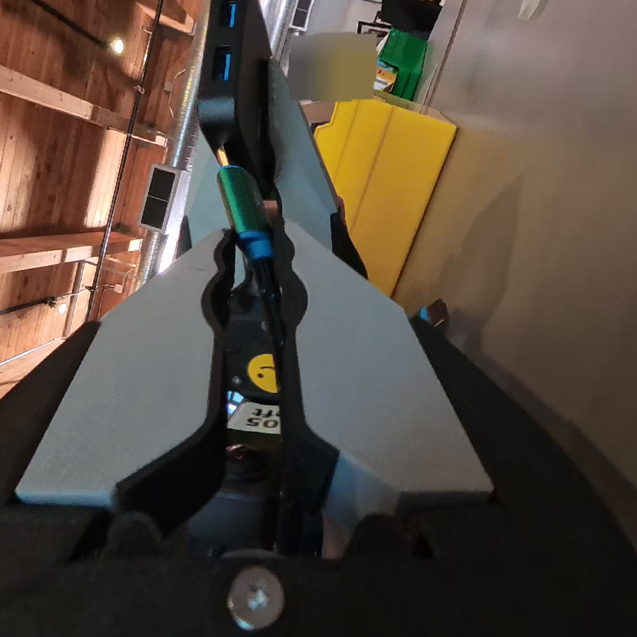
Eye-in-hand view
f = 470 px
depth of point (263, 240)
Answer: Roughly 14 cm from the viewpoint.
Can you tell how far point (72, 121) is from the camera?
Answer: Looks like 387 cm.
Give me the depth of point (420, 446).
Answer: Looks like 8 cm.
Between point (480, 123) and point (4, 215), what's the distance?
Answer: Looks like 420 cm.
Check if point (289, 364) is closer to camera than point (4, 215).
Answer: Yes.
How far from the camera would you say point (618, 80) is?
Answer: Maybe 14 cm.
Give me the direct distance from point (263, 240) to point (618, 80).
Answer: Looks like 11 cm.
